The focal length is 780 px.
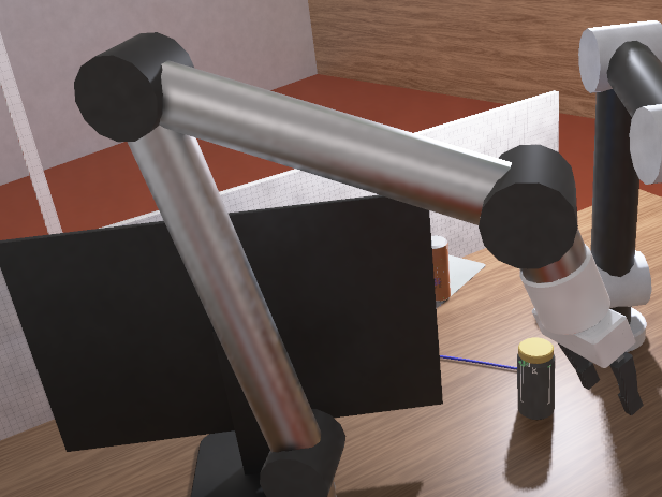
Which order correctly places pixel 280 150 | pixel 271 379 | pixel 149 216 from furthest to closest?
pixel 149 216 → pixel 271 379 → pixel 280 150

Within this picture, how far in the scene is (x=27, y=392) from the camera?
1742 millimetres

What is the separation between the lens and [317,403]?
1.216 m

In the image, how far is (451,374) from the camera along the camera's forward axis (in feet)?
4.655

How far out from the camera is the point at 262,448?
121.8 cm

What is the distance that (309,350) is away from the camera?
3.843 ft

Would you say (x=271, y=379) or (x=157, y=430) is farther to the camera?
(x=157, y=430)

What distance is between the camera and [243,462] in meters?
1.230

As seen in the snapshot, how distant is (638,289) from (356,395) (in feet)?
1.806

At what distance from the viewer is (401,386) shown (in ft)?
3.961

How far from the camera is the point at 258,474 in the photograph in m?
1.238

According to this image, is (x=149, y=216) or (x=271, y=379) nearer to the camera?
(x=271, y=379)

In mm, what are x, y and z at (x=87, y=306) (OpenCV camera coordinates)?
(-343, 82, 1125)

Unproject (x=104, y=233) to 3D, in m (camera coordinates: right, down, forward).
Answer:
(-0.305, -0.020, 1.075)

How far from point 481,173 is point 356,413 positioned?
61.4 centimetres

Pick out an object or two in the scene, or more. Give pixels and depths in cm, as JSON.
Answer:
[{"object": "monitor", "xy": [165, 352], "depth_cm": 116.5}, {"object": "jar", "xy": [535, 378], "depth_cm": 123.4}]

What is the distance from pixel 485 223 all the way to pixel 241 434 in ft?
2.116

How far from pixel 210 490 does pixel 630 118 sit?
883mm
